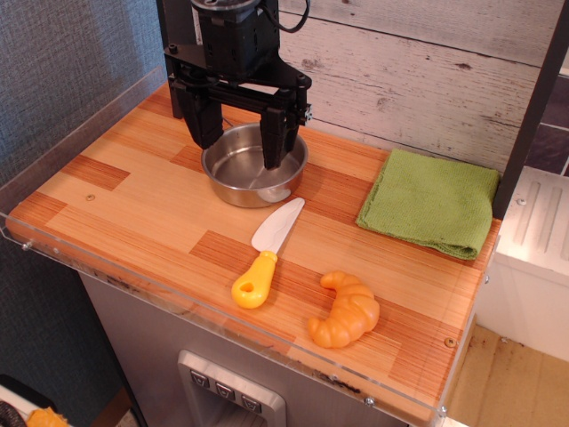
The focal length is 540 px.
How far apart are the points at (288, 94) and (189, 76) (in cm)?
6.9
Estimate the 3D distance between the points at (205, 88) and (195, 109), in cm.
1.6
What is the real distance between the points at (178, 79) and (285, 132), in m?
0.08
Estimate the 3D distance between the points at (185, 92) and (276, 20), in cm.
7.3
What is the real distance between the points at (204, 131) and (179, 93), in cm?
3.3
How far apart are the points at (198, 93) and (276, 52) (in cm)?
5.6
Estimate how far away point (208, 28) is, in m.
0.31
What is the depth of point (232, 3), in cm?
28.6
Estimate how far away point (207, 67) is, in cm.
32.6
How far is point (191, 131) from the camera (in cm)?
36.9
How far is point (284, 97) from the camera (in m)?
0.32
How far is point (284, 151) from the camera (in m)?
0.36
